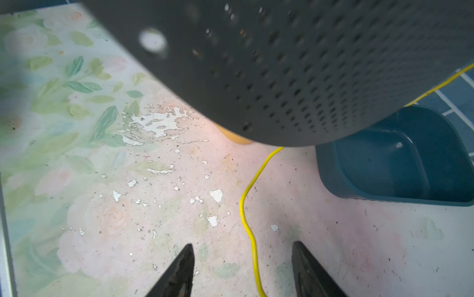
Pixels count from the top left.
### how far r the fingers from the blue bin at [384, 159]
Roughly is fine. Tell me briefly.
Close to 368 mm.

